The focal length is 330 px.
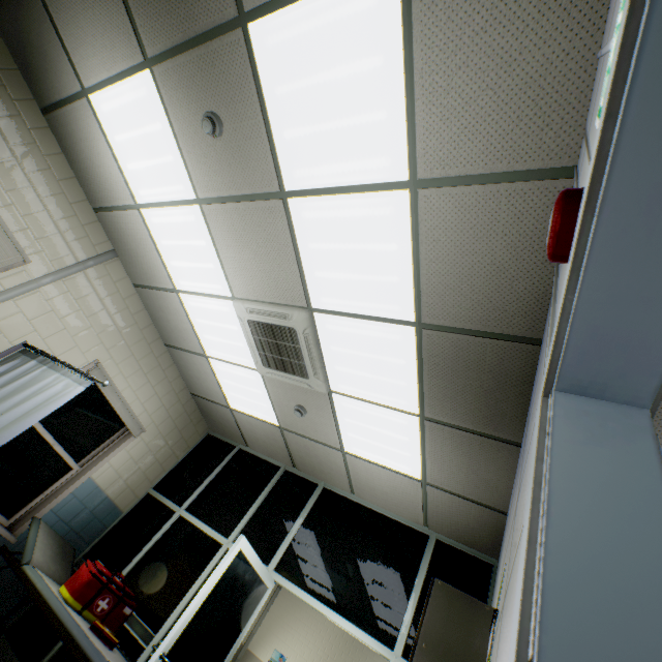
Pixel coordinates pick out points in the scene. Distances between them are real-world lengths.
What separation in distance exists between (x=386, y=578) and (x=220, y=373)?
320 cm

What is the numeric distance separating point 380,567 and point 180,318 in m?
3.89

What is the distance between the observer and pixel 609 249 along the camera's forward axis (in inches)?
27.2

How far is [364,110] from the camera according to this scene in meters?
1.91

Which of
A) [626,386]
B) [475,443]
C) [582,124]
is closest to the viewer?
[626,386]

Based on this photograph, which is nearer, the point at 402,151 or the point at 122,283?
the point at 402,151

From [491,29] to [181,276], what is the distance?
3461 millimetres

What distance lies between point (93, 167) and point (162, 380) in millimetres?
2993

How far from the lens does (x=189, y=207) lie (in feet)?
10.2

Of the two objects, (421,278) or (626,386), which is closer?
(626,386)

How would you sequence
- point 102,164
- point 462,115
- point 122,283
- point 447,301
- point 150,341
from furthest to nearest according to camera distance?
point 150,341 > point 122,283 > point 102,164 > point 447,301 > point 462,115

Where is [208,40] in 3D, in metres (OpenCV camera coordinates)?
(-0.81, -1.91, 2.18)

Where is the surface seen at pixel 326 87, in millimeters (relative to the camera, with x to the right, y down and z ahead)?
(-27, -1436, 1951)

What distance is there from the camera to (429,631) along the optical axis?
2195 millimetres

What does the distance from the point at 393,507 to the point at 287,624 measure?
6.22 m

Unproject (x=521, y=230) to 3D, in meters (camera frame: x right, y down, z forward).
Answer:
(1.06, -0.56, 1.83)

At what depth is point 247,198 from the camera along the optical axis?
8.91 feet

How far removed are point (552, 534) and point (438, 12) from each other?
2.07 metres

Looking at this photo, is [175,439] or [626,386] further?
[175,439]

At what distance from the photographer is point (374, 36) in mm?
1704

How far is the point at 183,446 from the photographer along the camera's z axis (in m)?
5.66

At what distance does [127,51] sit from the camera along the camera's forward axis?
2527 millimetres

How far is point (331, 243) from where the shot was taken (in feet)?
8.28
